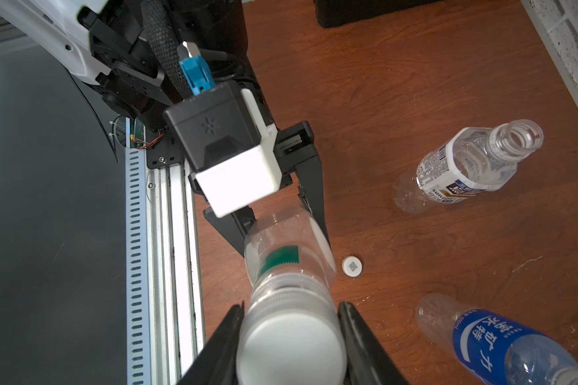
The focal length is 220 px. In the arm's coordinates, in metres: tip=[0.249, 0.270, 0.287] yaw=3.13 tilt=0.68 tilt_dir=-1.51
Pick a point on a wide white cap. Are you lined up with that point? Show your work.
Wide white cap: pixel (292, 348)
Spot straight below the gripper: (294, 317)
Gap right in the picture ≈ 0.000 m
Gap up in the picture ≈ -0.003 m
Picture right, in the arm's axes = (cos(yaw), sin(yaw)) = (cos(3.13), sin(3.13)) = (-1.000, 0.012)
Picture up, in the arm's axes = (-sin(yaw), cos(yaw)) = (-0.012, -1.000)
Move = gap right × picture right + gap up × picture up = 0.000 × (-1.000, 0.012) + (-0.003) × (-0.012, -1.000) = (0.000, 0.003) m
Goal = tip + move = (0.249, 0.270) + (0.000, 0.003) = (0.249, 0.273) m
Length of the move = √(0.000² + 0.003²) = 0.003 m
Lined up (within 0.02 m)? 0.003 < 0.02, so yes
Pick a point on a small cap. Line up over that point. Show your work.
Small cap: pixel (353, 267)
Spot straight below the gripper: (294, 317)
Gap right in the picture ≈ 0.081 m
Gap up in the picture ≈ -0.005 m, ignoring height (the point only appears above the landing spot because of the viewpoint)
Picture right, in the arm's axes = (cos(yaw), sin(yaw)) = (cos(3.13), sin(3.13)) = (-1.000, 0.012)
Picture up, in the arm's axes = (-sin(yaw), cos(yaw)) = (-0.012, -1.000)
Move = gap right × picture right + gap up × picture up = 0.081 × (-1.000, 0.012) + (-0.005) × (-0.012, -1.000) = (-0.081, 0.006) m
Goal = tip + move = (0.249, 0.270) + (-0.081, 0.006) = (0.168, 0.276) m
Length of the move = √((-0.081)² + 0.006²) = 0.081 m
Lined up to begin with (within 0.02 m)? 0.081 ≥ 0.02, so no
